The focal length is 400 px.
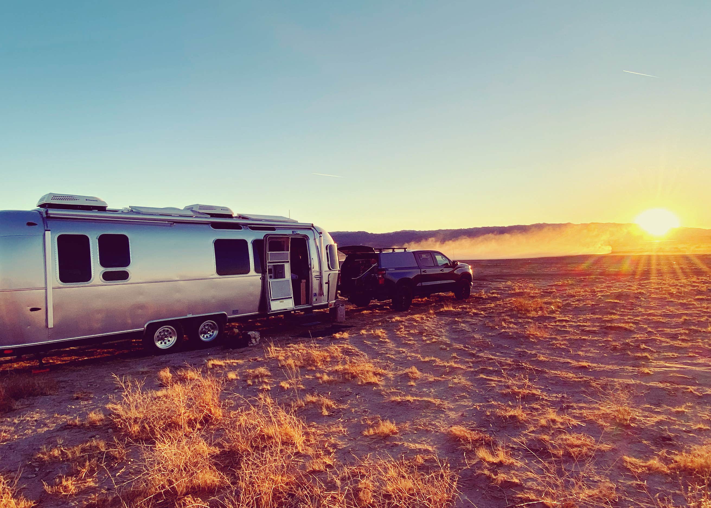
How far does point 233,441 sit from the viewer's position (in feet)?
15.7

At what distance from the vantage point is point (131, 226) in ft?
28.5

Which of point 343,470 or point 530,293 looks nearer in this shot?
point 343,470

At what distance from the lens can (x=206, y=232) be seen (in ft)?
32.5

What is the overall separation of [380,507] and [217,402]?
3.23m

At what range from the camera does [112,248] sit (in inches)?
329

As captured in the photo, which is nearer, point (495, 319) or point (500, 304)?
point (495, 319)

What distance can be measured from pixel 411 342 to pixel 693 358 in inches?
225

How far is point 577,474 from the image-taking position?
3982mm

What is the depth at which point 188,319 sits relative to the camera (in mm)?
9562

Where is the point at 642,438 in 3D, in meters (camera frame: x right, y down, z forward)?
(3.32, 2.14, 4.68)

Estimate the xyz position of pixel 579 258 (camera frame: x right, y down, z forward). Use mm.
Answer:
(28674, 624, 51625)

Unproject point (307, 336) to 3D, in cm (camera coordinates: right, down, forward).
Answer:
(-134, 233, 1134)

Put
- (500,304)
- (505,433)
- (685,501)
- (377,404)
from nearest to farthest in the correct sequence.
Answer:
(685,501)
(505,433)
(377,404)
(500,304)

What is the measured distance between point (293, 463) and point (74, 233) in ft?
21.7

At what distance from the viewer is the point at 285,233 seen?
11.6 metres

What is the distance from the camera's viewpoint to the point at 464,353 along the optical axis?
905 centimetres

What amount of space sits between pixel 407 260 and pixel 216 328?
24.5 ft

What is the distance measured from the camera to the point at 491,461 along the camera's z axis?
427cm

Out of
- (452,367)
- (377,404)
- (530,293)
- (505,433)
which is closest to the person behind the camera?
(505,433)

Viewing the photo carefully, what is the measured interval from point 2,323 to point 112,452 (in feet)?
13.9

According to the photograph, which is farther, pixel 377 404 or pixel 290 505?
pixel 377 404

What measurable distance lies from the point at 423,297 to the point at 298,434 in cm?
1263
